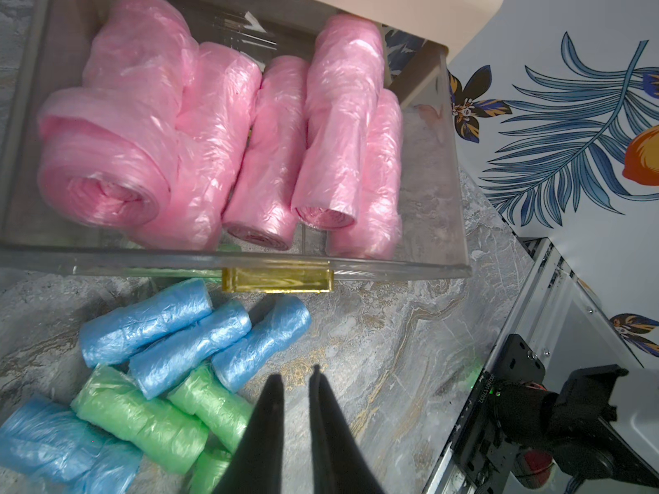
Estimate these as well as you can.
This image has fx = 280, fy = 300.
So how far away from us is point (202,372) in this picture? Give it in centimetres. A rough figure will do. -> Roughly 24 cm from the viewpoint.
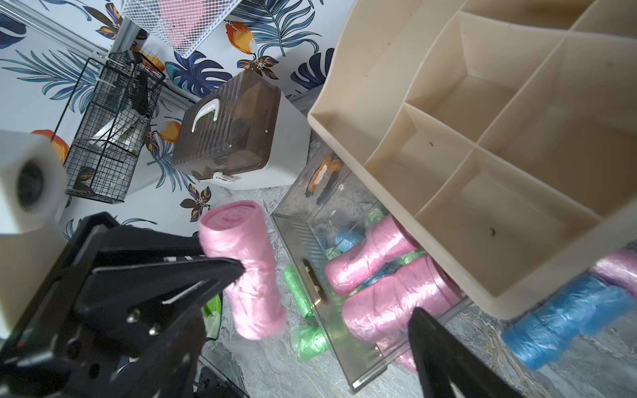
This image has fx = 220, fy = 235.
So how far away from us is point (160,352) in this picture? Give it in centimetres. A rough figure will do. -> Roughly 7 cm from the viewpoint.
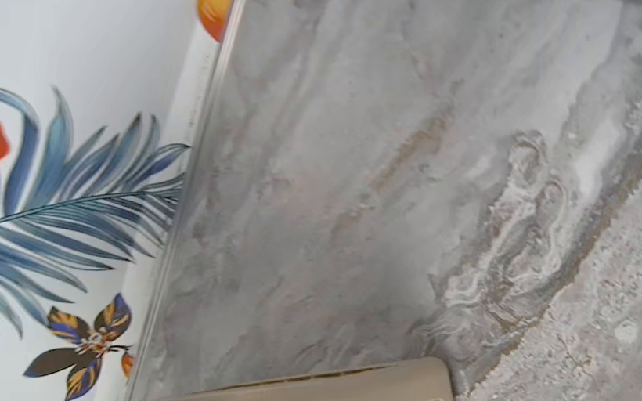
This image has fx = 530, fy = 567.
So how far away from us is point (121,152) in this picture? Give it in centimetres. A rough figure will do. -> Roughly 53 cm from the viewpoint.
